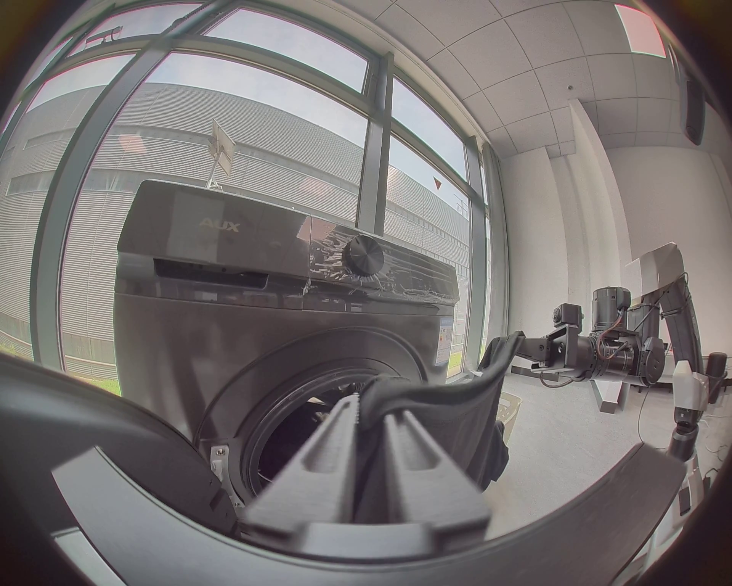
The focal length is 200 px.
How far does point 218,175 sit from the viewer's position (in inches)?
25.90

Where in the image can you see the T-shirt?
[458,413]

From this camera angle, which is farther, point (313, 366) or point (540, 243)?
point (540, 243)

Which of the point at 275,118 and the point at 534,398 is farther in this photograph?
the point at 534,398

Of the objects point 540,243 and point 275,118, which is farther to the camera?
point 540,243

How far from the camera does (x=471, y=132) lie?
1.90 metres

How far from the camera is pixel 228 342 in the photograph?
0.18 meters

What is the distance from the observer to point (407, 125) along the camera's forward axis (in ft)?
4.33

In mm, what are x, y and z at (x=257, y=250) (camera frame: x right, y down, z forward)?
(-115, -45, 193)

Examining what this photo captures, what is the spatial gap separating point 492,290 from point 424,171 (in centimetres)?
139.7

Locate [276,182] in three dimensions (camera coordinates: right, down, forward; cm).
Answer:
(-42.1, -51.9, 81.7)

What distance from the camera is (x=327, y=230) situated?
9.97 inches

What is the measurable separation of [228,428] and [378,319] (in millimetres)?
255

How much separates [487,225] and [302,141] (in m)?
2.10

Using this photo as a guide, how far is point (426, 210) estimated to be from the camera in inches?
57.98

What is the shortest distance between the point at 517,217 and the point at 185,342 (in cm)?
288.9

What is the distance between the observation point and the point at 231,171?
0.69 m

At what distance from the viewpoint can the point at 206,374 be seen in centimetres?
16.6
